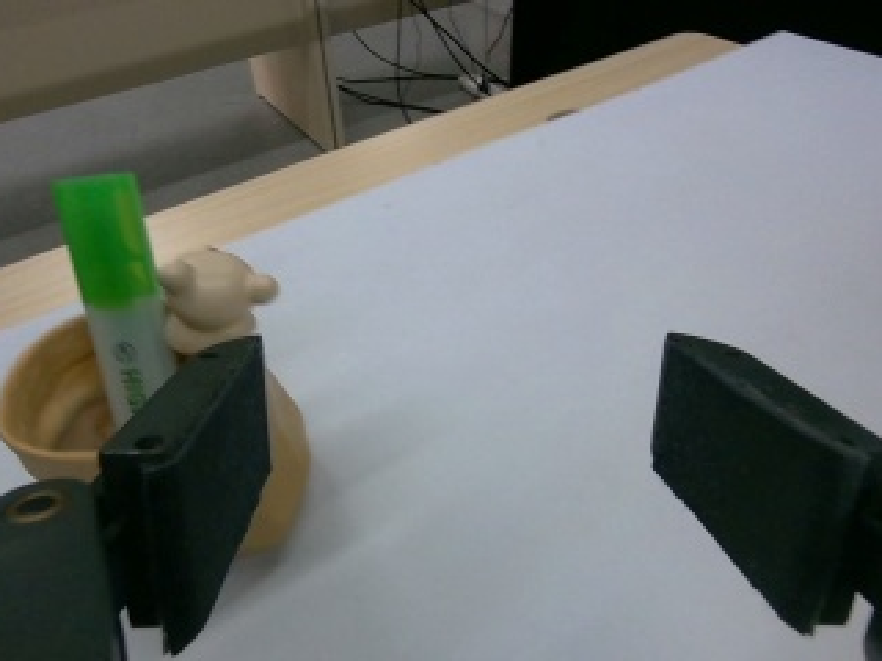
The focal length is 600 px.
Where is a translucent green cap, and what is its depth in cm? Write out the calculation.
Location: (97, 199)
Endpoints: (92, 178), (123, 304)
Size in pixels = √((123 - 92)² + (304 - 178)²) = 130 px
Physical size ≈ 3.8 cm
Depth = focal length × physical size / size in pixels = 600 × 3.8 / 130 = 17.5 cm
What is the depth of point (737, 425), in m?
0.081
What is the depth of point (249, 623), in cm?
20.1
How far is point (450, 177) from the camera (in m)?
0.405
